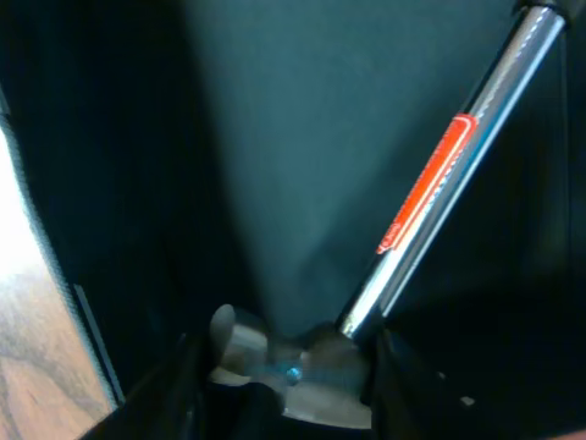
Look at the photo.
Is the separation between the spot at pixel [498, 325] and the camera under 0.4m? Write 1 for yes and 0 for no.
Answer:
1
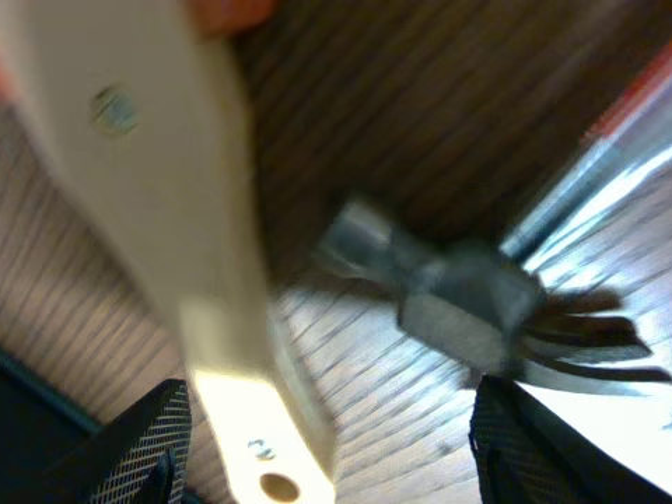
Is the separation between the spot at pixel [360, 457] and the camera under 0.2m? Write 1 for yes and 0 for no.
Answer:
1
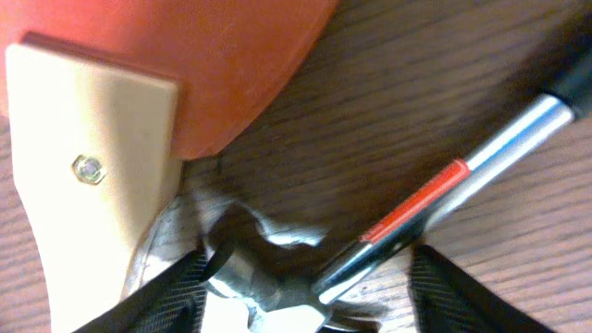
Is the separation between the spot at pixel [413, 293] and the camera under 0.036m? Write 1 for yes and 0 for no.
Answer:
0
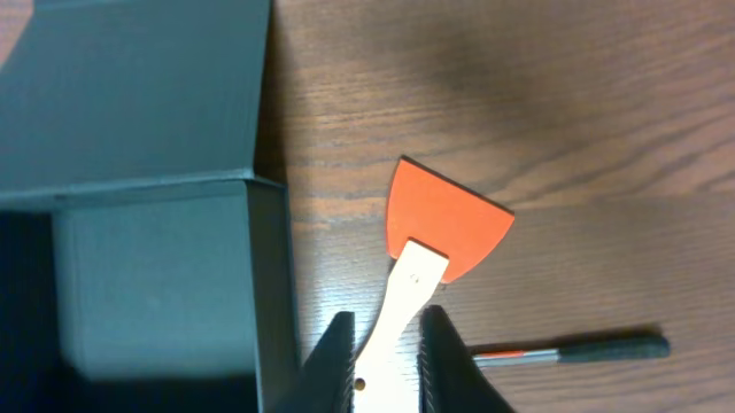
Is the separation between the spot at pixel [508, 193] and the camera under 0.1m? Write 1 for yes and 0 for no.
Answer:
0
